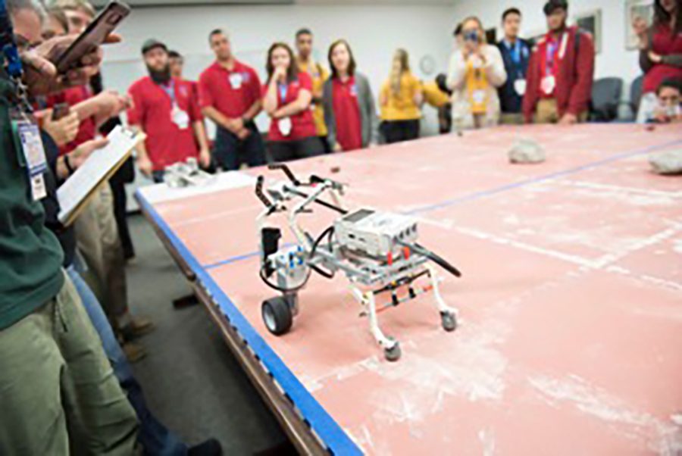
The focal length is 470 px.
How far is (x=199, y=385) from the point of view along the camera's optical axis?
6.13 feet

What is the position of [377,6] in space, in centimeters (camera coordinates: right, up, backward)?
(56, 341, -726)

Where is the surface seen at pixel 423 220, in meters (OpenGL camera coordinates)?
(0.27, 0.02, -1.55)

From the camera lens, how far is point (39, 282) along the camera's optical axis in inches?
29.1

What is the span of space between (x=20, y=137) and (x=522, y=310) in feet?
3.00

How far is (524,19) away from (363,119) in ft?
11.1

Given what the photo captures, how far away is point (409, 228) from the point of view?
0.78m

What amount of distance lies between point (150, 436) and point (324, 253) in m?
0.71

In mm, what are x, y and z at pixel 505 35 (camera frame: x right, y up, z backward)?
(1455, 1710, -4188)

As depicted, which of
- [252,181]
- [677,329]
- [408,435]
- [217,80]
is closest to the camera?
[408,435]

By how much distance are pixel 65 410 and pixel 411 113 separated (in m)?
4.06

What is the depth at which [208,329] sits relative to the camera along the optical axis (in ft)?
7.78

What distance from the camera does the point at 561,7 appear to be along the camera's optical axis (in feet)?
11.2

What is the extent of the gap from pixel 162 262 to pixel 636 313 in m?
3.41

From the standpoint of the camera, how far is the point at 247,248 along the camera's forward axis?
1.50 meters

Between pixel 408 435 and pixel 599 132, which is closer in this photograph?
pixel 408 435

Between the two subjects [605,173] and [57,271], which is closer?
[57,271]

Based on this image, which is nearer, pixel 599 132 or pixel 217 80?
pixel 599 132

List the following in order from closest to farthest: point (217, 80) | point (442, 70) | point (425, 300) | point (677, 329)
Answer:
point (677, 329)
point (425, 300)
point (217, 80)
point (442, 70)

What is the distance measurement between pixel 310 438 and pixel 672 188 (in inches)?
61.4

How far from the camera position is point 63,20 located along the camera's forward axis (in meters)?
1.81

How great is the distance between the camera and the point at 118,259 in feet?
7.06

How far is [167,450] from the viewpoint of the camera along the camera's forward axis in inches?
46.4
